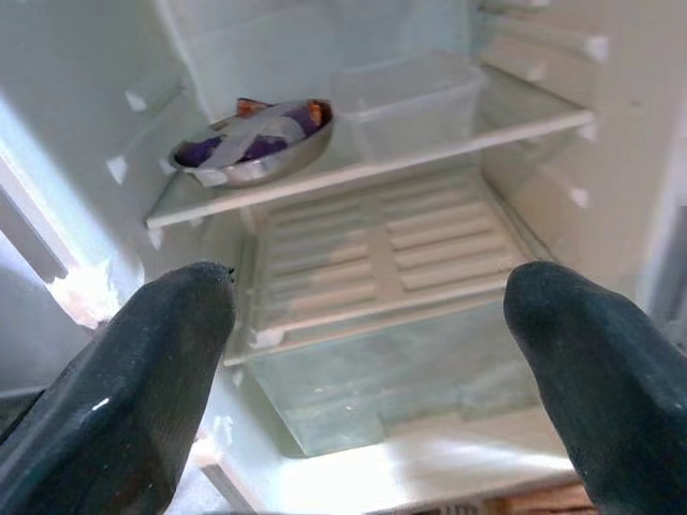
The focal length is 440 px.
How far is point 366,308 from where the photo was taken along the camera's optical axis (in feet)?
1.504

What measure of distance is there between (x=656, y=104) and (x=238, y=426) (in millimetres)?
467

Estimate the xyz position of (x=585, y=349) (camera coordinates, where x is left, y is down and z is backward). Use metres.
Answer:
(-0.039, 0.015, -0.072)

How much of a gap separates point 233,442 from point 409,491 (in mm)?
237

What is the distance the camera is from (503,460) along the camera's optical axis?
54.7 cm

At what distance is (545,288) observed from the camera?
0.085 metres

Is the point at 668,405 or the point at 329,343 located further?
the point at 329,343

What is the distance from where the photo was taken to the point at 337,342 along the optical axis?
472 millimetres

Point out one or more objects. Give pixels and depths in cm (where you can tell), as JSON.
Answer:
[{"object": "clear plastic box", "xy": [413, 101]}, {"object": "ribbed white shelf", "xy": [376, 251], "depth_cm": 52.6}, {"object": "clear drawer", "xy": [397, 376]}, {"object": "metal bowl", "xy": [256, 145], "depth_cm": 38.8}]

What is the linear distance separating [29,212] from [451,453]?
526 mm

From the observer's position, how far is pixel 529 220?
516 millimetres

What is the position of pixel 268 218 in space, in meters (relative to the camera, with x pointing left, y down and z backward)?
(0.116, -0.056, -0.654)

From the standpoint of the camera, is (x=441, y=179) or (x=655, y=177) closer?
(x=655, y=177)

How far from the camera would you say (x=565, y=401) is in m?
0.081

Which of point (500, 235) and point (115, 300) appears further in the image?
point (500, 235)

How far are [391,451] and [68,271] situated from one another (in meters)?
0.456

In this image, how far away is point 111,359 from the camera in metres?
0.061

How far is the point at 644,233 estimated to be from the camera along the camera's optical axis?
1.090 ft
